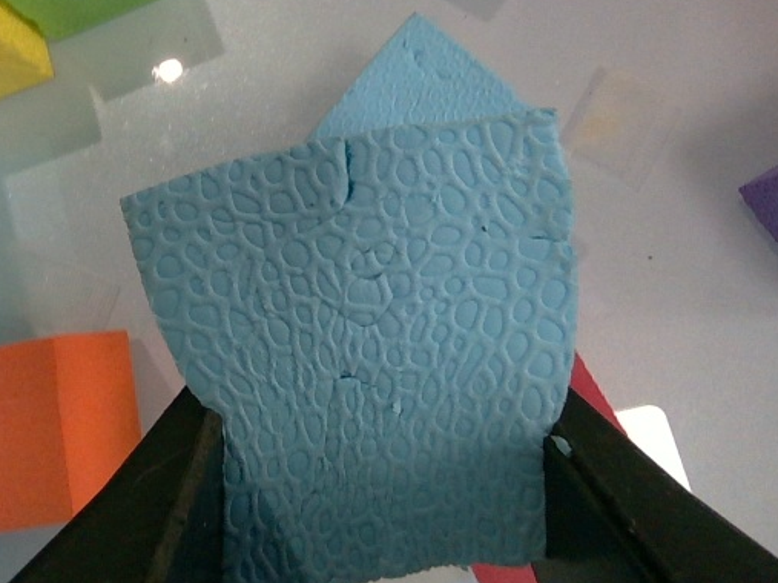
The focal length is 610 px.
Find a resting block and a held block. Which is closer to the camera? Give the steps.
Resting block: at (431, 68), depth ≈ 19.6 cm
Held block: at (370, 315), depth ≈ 7.9 cm
Depths: 7.9 < 19.6
Answer: held block
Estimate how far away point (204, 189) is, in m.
0.08
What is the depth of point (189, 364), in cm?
8.1
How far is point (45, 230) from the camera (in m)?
0.27
